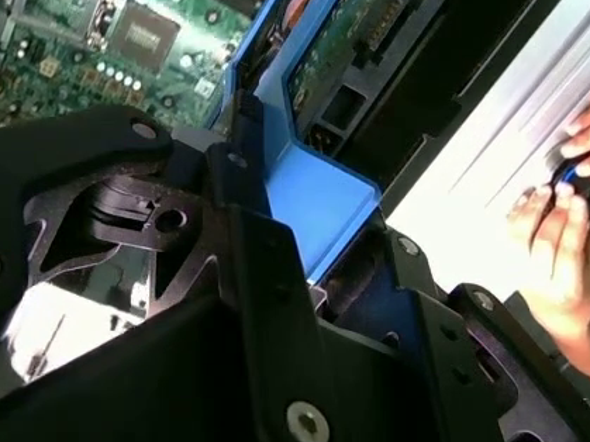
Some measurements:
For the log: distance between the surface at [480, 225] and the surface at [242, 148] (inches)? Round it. 18
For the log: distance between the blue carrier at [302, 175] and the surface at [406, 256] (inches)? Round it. 1
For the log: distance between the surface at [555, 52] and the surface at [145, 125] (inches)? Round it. 17
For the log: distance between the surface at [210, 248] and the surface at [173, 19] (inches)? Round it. 13
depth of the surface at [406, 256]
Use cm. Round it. 13
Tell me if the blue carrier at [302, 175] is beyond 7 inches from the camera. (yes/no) no
